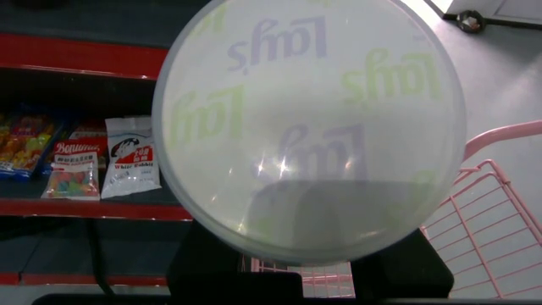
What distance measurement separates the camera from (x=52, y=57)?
1.147 feet

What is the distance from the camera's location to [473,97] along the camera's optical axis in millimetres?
2228

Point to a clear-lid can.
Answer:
(309, 126)

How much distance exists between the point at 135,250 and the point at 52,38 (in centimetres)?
81.9

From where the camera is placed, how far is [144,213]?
66.8 centimetres

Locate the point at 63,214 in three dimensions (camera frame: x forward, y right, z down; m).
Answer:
(0.663, -0.483, 0.140)

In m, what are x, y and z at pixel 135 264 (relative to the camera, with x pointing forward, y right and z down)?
(0.954, -0.451, 0.374)

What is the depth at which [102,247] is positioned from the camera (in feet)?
3.20

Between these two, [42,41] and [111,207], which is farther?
[111,207]

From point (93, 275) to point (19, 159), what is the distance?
0.47 metres

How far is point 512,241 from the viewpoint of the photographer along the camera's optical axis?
1339mm

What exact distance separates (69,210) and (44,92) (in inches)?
13.90

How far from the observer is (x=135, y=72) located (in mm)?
361

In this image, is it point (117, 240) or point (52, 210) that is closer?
point (52, 210)

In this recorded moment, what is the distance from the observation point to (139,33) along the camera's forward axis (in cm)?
36.5

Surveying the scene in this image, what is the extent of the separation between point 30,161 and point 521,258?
1.94 m

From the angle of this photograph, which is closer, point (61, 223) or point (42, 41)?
point (42, 41)

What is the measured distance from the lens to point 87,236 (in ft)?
3.25
